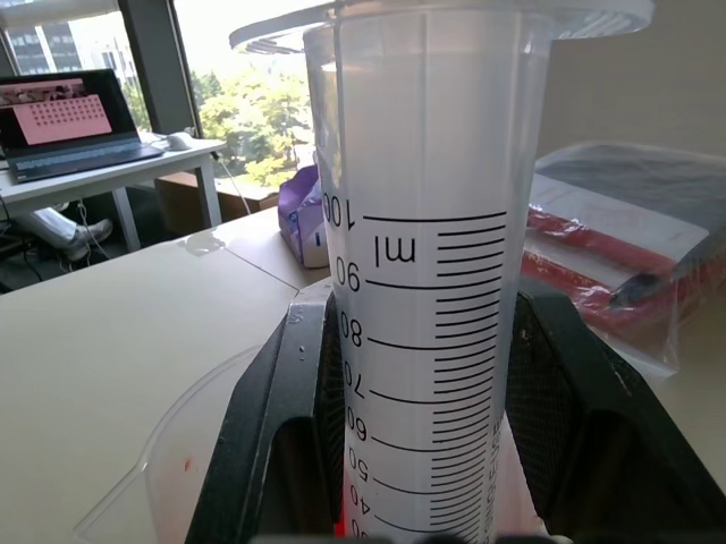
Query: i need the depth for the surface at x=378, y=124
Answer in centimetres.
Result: Close to 6.2 cm.
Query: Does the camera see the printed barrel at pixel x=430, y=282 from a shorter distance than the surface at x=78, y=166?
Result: yes
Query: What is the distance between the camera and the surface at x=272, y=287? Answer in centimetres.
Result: 42.6 cm or so.
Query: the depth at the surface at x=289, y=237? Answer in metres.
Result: About 0.480 m from the camera.
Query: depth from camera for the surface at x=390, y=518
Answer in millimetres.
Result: Around 87 mm.
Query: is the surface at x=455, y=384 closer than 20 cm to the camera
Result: yes
